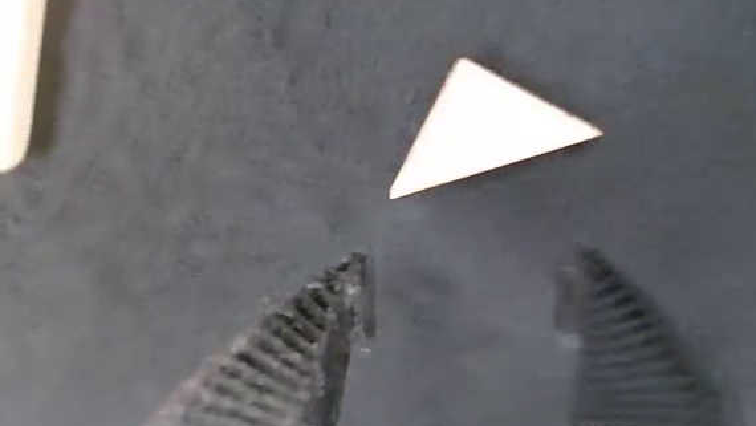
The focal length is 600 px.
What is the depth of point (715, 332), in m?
0.167
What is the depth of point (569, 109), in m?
0.141
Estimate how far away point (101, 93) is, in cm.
13.4
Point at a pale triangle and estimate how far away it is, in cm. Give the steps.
Position in the image: (487, 137)
Endpoints: (463, 59), (496, 168)
Size in the image = √((496 − 463)² + (168 − 59)²) = 114 px
Real size ≈ 2.7 cm
Distance = focal length × real size / size in the image = 600 × 2.7 / 114 = 14.2 cm
